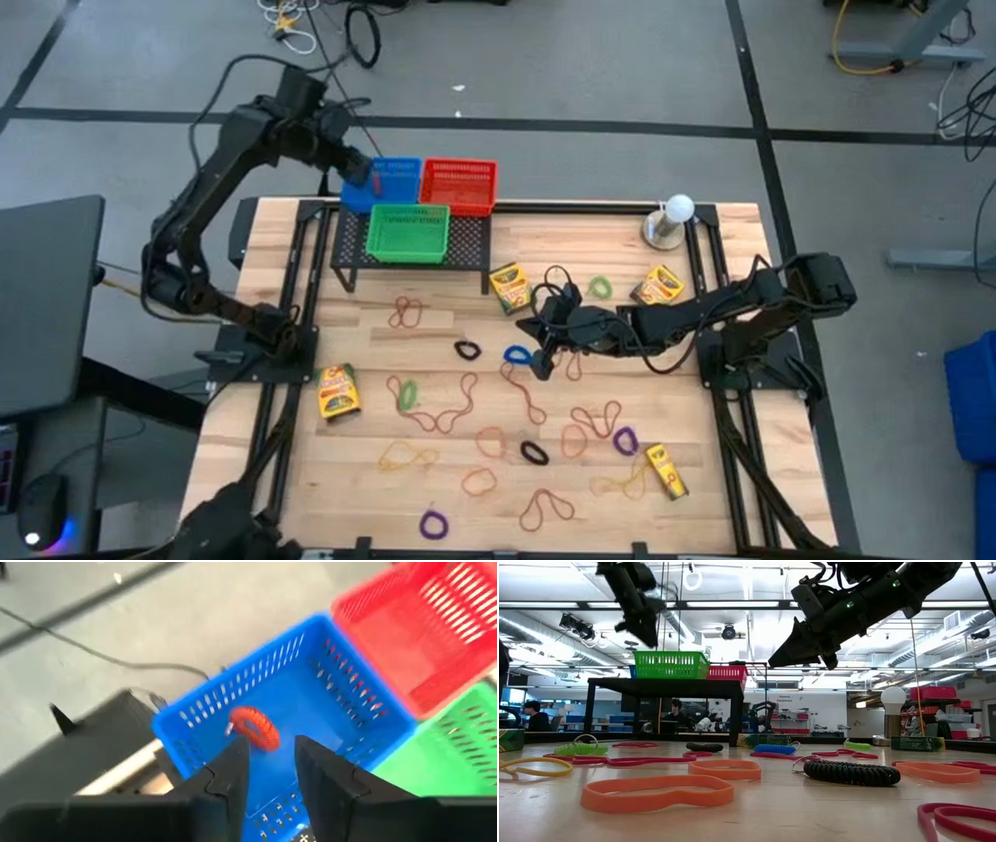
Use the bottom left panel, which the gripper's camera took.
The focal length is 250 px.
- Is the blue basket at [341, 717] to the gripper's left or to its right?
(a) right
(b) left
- a
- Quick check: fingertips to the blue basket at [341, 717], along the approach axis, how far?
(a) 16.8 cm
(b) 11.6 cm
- b
